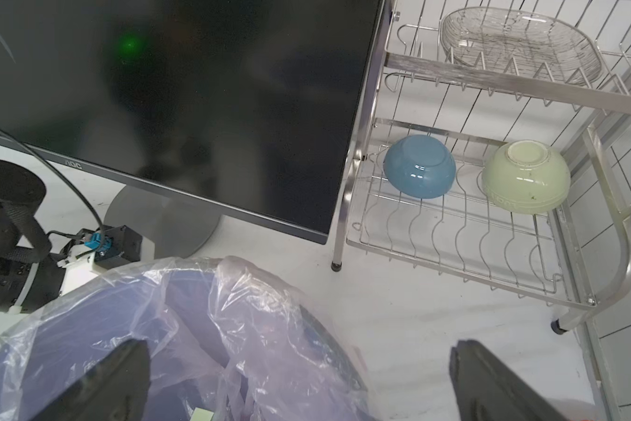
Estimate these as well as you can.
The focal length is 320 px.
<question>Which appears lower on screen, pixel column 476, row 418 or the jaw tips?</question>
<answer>pixel column 476, row 418</answer>
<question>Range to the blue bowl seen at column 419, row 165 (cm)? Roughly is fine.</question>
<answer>~50 centimetres</answer>
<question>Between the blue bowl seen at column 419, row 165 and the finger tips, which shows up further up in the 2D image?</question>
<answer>the blue bowl seen at column 419, row 165</answer>
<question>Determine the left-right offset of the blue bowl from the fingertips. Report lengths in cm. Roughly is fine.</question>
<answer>right: 18 centimetres</answer>
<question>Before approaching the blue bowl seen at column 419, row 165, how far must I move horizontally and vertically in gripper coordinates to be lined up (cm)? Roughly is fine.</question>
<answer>right: 18 centimetres; down: 12 centimetres</answer>
